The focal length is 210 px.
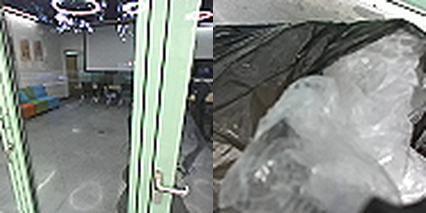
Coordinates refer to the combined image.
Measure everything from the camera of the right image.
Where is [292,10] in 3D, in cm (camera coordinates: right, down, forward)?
(-11.0, -38.5, 82.2)

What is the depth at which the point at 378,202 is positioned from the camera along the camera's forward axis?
0.065 metres

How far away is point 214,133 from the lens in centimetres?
12.8

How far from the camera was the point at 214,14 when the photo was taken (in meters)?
0.700

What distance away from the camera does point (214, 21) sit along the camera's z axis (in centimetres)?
69.7

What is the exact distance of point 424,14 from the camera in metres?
1.008

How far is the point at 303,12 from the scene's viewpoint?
2.763 ft

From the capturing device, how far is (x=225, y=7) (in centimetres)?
71.9

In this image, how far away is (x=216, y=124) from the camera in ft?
0.420

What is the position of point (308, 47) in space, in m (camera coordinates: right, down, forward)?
(-0.008, -0.041, 0.143)

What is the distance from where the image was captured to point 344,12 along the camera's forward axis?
36.49 inches

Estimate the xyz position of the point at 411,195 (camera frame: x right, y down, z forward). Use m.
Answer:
(0.062, 0.061, 0.147)
